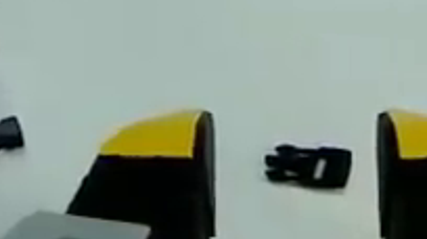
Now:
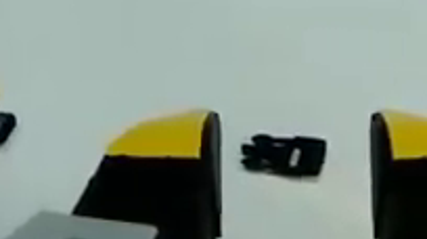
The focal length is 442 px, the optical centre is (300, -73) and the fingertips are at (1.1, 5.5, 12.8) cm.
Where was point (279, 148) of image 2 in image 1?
[303, 158]
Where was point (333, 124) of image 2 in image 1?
[346, 130]
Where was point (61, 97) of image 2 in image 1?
[72, 103]
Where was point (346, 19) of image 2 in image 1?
[363, 25]
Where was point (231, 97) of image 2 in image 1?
[236, 103]
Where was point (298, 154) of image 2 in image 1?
[323, 165]
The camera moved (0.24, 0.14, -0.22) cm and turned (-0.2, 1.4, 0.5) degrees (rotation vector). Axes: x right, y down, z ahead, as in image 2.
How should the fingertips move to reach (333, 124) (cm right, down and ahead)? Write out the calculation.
Same point in image 1: (346, 130)
Lens distortion: too large to triangulate
Estimated depth ≈ 17.2 cm
Right of the camera ≈ 1.4 cm
Down from the camera ≈ 8.3 cm
Offset = (right, down, depth) - fingertips = (1.4, 8.3, 17.2) - (1.1, 5.5, 12.8) = (0.3, 2.8, 4.4) cm
Is that point where the fingertips would close? no
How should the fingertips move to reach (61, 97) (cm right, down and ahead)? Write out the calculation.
Same point in image 1: (72, 103)
Lens distortion: too large to triangulate
Estimated depth ≈ 19.2 cm
Right of the camera ≈ -12.3 cm
Down from the camera ≈ 8.8 cm
Offset = (right, down, depth) - fingertips = (-12.3, 8.8, 19.2) - (1.1, 5.5, 12.8) = (-13.4, 3.3, 6.4) cm
Is that point where the fingertips would close? no
